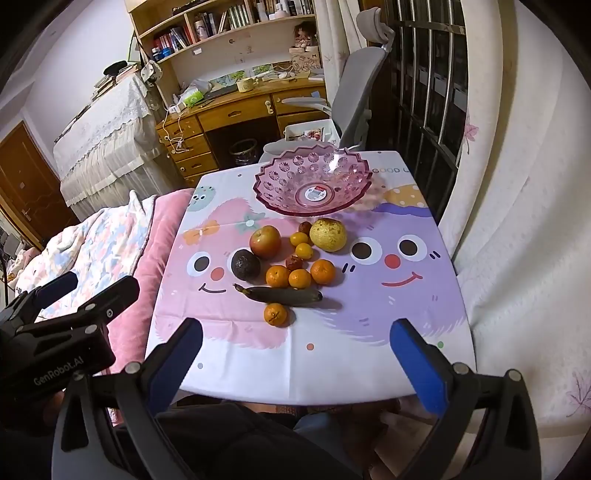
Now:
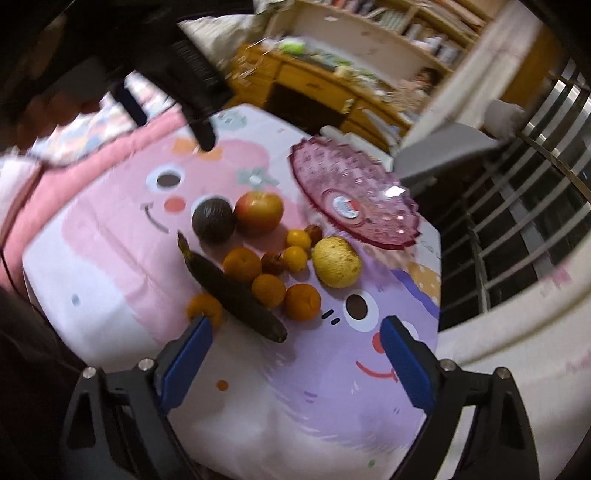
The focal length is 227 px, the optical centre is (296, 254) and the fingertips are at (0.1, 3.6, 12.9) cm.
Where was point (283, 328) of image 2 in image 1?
[318, 292]
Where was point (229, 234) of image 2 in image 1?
[259, 265]
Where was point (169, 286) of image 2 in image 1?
[247, 316]
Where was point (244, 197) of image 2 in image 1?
[251, 240]
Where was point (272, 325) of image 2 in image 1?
[310, 294]
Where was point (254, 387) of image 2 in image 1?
[327, 336]
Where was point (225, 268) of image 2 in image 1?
[270, 284]
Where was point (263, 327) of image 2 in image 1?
[307, 298]
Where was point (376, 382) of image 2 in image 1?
[405, 287]
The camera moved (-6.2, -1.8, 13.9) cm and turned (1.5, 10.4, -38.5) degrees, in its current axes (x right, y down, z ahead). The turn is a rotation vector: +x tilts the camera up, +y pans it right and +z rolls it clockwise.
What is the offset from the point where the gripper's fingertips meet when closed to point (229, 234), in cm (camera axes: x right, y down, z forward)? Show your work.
Match in image 1: (259, 265)
Lens distortion: too large to triangulate
Depth by eye ≈ 27.0 cm
Right of the camera ≈ -8.3 cm
Down from the camera ≈ -2.5 cm
From the fingertips = (right, down, depth) - fingertips = (-8.3, -2.5, 27.0) - (0.1, 3.6, 12.9) = (-8.4, -6.1, 14.1) cm
Between the fingers? no
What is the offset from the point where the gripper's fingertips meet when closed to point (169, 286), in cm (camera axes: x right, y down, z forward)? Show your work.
Match in image 1: (247, 316)
Lens distortion: too large to triangulate
Depth by eye ≈ 23.8 cm
Right of the camera ≈ -15.1 cm
Down from the camera ≈ 3.8 cm
From the fingertips = (right, down, depth) - fingertips = (-15.1, 3.8, 23.8) - (0.1, 3.6, 12.9) = (-15.2, 0.2, 10.9) cm
Between the fingers? no
